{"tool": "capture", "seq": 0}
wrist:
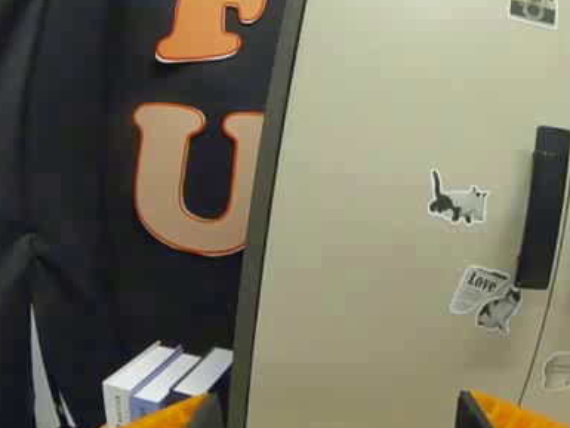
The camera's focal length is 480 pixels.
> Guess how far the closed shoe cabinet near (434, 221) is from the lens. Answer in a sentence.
The range from the camera to the closed shoe cabinet near (434, 221) is 38.0 centimetres.
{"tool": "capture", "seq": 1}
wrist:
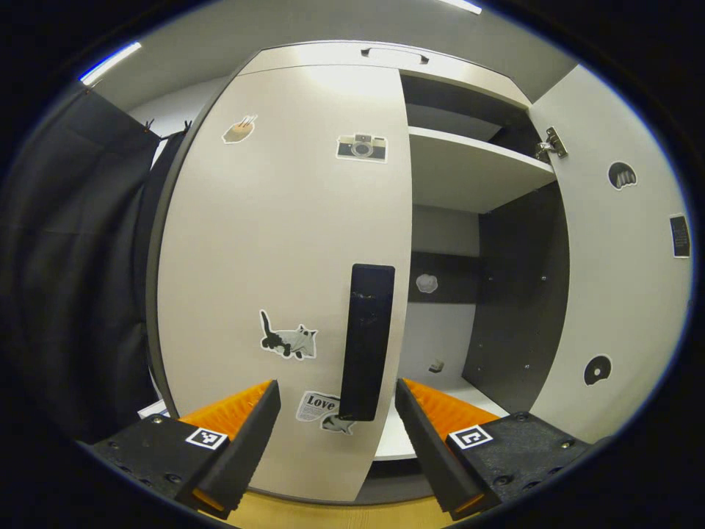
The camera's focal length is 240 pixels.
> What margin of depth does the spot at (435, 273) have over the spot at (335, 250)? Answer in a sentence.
Along the optical axis, the spot at (435, 273) is offset behind the spot at (335, 250) by 28.5 centimetres.
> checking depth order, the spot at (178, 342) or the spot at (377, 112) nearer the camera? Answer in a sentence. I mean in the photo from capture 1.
Comparing the spot at (178, 342) and the spot at (377, 112), the smaller distance from the camera belongs to the spot at (178, 342).
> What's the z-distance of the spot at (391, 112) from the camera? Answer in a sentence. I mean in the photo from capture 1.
The depth of the spot at (391, 112) is 21.5 centimetres.
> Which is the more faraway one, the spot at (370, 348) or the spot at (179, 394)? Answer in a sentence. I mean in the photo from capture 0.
Comparing the spot at (370, 348) with the spot at (179, 394), the object at greater depth is the spot at (179, 394).
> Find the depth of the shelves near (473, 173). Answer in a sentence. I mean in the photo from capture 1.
The shelves near (473, 173) lie at roughly 30.9 centimetres from the camera.
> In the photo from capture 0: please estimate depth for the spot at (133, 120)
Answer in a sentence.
The spot at (133, 120) has a depth from the camera of 94.5 centimetres.
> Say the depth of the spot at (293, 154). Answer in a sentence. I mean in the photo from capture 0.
The spot at (293, 154) appears at a camera distance of 38.9 centimetres.
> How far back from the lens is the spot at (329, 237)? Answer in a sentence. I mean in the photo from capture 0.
The photo places the spot at (329, 237) at a depth of 39.2 centimetres.
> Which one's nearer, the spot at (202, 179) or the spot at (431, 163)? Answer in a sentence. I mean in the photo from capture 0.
Looking at the spot at (202, 179) and the spot at (431, 163), the camera sits closer to the spot at (431, 163).
